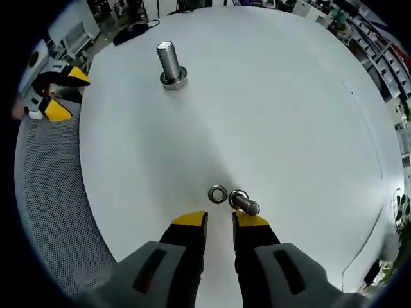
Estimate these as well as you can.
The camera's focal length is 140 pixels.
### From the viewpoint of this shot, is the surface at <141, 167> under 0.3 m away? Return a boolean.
True

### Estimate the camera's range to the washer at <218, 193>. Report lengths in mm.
Its depth is about 139 mm.

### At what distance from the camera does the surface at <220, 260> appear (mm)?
Roughly 121 mm from the viewpoint.

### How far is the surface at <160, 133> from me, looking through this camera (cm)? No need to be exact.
Looks like 15 cm.

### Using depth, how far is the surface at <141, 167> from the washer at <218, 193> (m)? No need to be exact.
Around 0.09 m, point to point.

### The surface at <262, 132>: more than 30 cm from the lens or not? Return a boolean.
False

